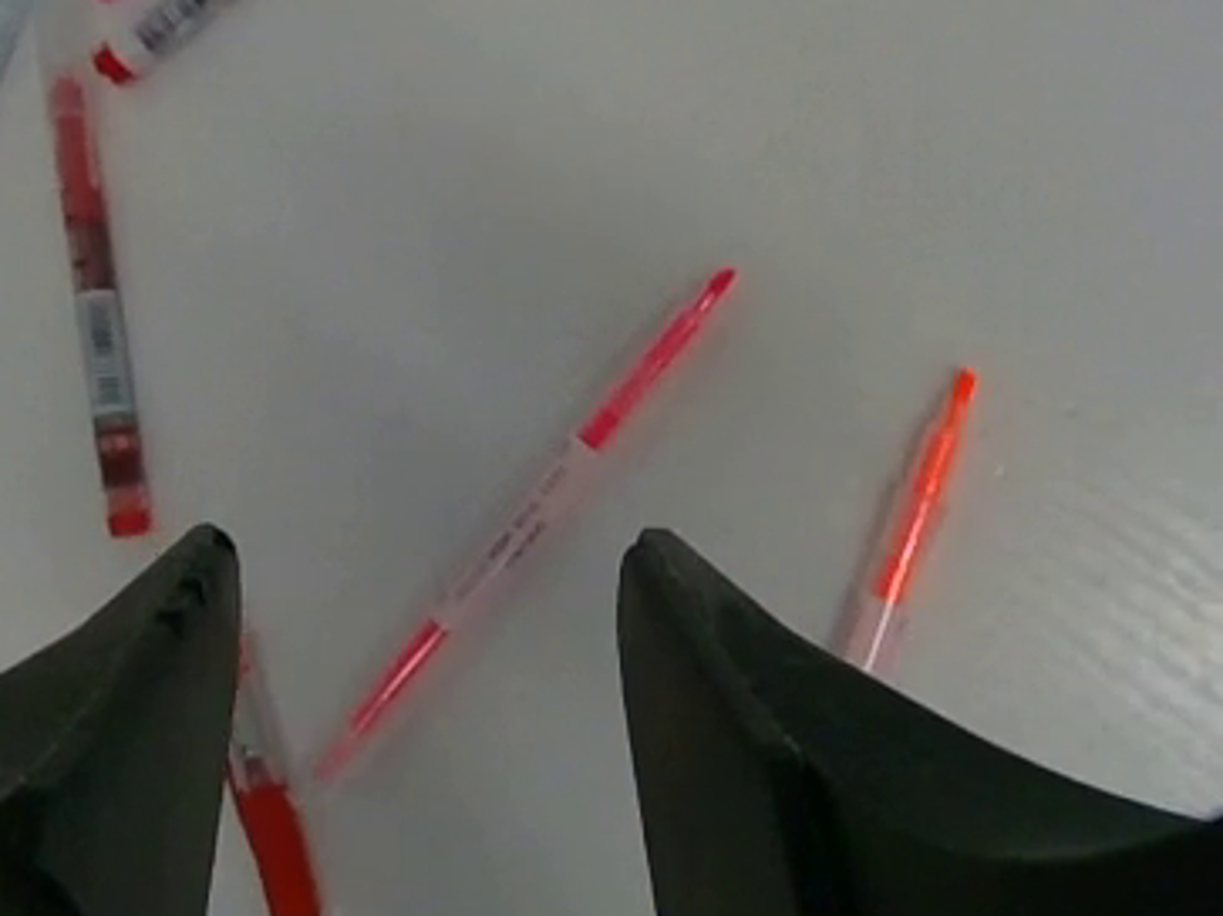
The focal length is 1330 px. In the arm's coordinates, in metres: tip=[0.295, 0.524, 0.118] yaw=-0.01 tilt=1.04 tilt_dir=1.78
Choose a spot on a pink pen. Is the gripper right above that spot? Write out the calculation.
Pink pen: pixel (530, 516)
Going straight down, the gripper lands at: (661, 558)
Gap right in the picture ≈ -0.026 m
Gap up in the picture ≈ 0.009 m
Picture right, in the arm's axes = (cos(yaw), sin(yaw)) = (cos(-0.01), sin(-0.01)) = (1.000, -0.010)
Picture up, in the arm's axes = (-sin(yaw), cos(yaw)) = (0.010, 1.000)
Move = gap right × picture right + gap up × picture up = -0.026 × (1.000, -0.010) + 0.009 × (0.010, 1.000) = (-0.026, 0.009) m
Target = tip + move = (0.295, 0.524) + (-0.026, 0.009) = (0.269, 0.533) m
Distance to move = √((-0.026)² + 0.009²) = 0.028 m
Lined up (within 0.02 m)? 0.028 ≥ 0.02, so no
